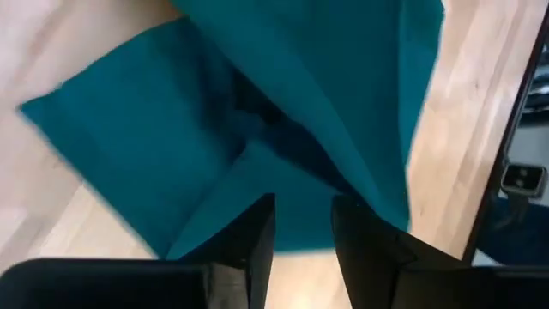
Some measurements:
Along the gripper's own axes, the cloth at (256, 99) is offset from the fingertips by 0.026 m to the left, 0.025 m up and 0.115 m forward.
